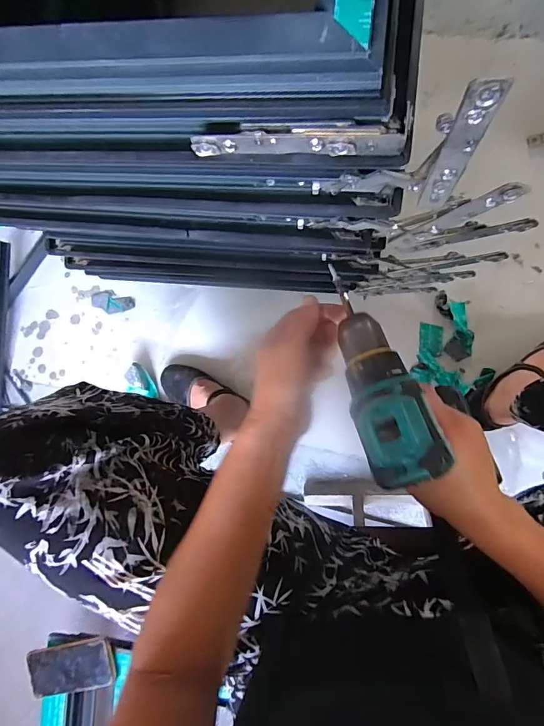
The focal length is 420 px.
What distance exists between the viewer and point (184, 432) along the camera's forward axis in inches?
21.18

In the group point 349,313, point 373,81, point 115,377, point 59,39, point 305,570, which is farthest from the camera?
point 115,377

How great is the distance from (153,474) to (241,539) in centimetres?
13.0

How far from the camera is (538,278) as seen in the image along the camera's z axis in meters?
0.766

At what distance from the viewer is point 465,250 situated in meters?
0.808

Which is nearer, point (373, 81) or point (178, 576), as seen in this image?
point (373, 81)

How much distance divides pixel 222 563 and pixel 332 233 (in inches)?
12.59

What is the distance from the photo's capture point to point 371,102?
25.8 centimetres

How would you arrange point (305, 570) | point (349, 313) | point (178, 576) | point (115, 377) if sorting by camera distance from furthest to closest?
point (115, 377) > point (305, 570) > point (349, 313) > point (178, 576)

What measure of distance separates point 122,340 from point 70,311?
5.62 inches

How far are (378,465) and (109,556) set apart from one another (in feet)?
0.802

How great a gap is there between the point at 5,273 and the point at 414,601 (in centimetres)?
97.2

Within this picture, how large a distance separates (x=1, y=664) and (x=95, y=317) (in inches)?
30.69

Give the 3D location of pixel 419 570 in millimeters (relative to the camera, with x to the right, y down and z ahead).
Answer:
(142, 200, 402)

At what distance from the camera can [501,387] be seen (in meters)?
0.697

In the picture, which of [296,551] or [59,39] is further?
[296,551]

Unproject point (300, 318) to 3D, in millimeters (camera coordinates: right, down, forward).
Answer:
(25, -39, 367)

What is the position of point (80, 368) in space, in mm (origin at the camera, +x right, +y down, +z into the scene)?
(-411, 11, 895)

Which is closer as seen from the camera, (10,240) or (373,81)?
(373,81)

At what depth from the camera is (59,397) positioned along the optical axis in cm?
52.5

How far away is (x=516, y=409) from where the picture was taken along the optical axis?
2.043 feet

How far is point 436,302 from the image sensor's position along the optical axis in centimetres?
77.5

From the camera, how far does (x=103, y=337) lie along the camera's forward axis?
2.910 feet
